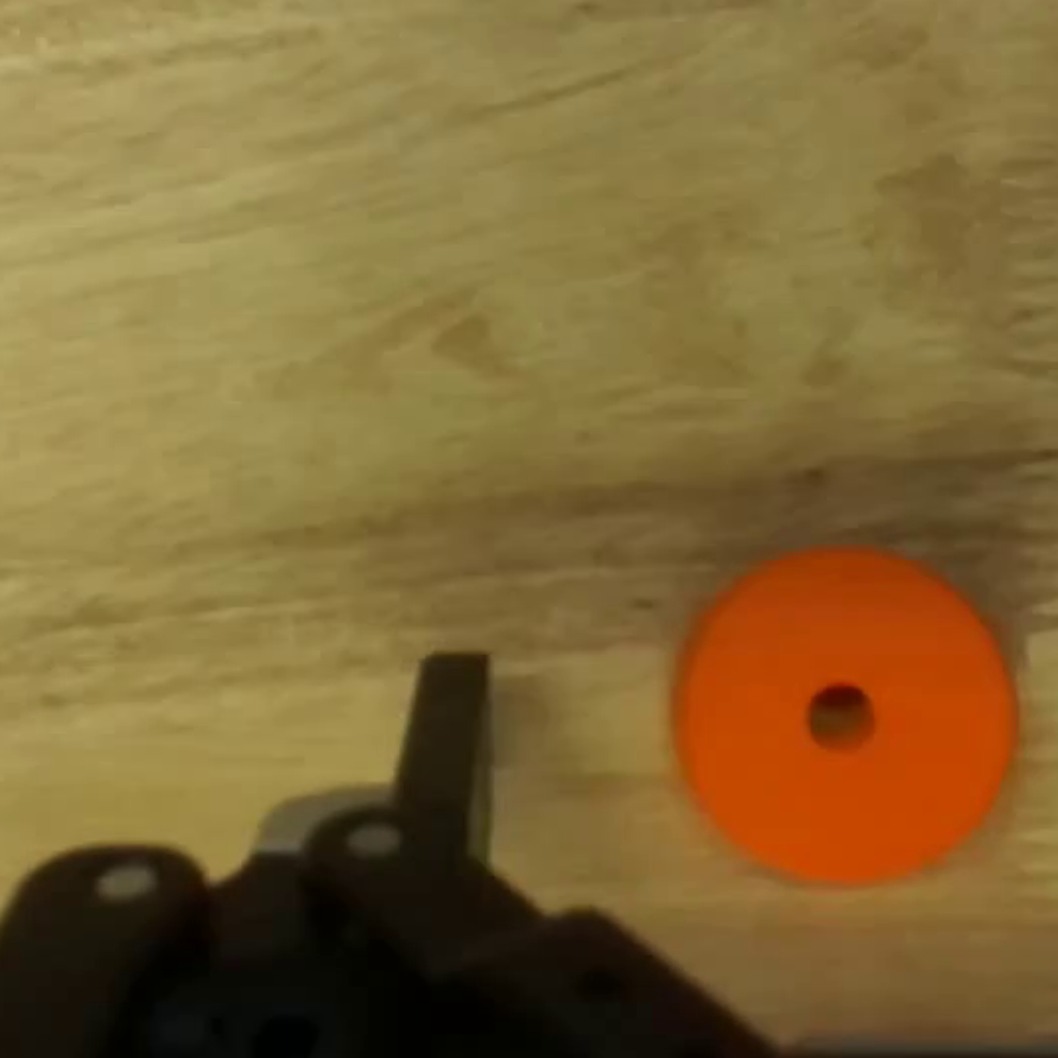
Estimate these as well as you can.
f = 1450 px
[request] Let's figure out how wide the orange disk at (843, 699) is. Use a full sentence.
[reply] For the orange disk at (843, 699), the width is 37 millimeters.
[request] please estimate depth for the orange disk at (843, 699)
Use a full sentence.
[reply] The distance from the camera to the orange disk at (843, 699) is 162 millimeters.
